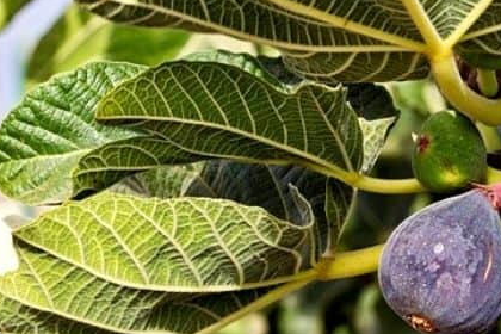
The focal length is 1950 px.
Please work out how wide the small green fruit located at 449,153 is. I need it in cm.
I'd put it at 2.6 cm.
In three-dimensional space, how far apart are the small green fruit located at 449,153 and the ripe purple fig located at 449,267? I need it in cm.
Just about 5.3 cm.
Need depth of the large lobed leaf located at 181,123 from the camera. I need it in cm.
69.6 cm.
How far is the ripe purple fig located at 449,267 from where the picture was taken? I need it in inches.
Its depth is about 26.0 in.
